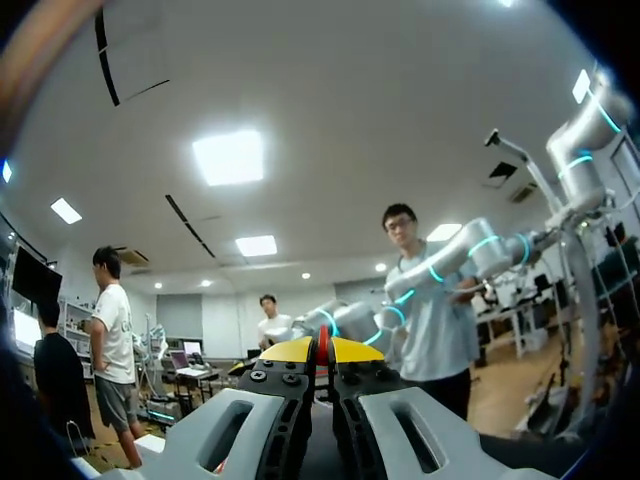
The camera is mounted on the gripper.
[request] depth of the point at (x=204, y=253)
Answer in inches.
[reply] About 125.5 in
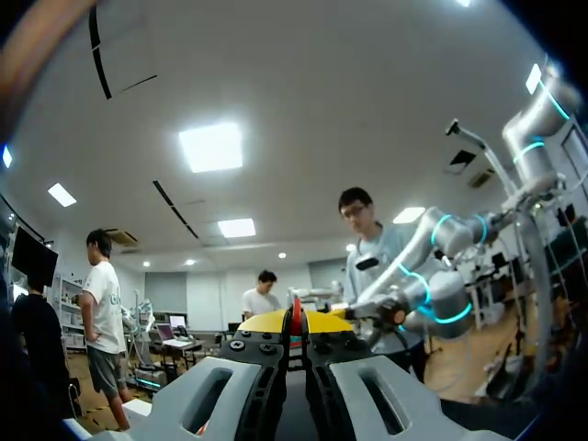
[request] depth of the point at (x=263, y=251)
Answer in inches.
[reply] About 164.0 in
